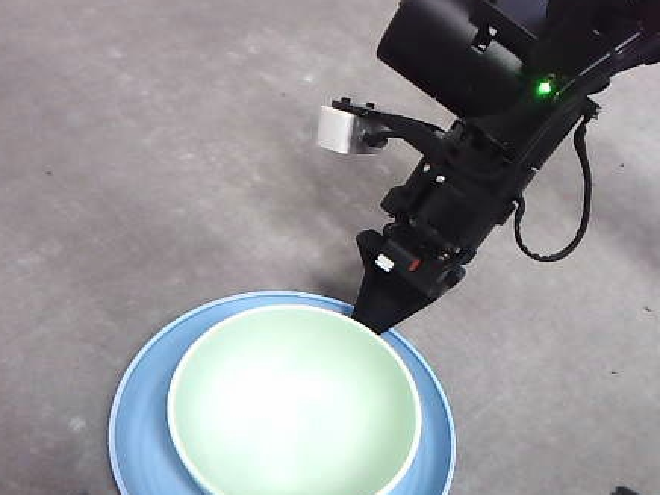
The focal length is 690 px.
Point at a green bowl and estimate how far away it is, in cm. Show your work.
Pixel: (295, 417)
Opposite edges: (168, 415), (420, 415)
Apparent size = 420 - 168 = 252 px
True size ~ 14.4 cm
Depth = focal length * true size / apparent size = 690 * 14.4 / 252 = 39.4 cm
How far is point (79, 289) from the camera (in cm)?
46.5
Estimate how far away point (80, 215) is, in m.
0.51
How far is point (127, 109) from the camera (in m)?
0.59
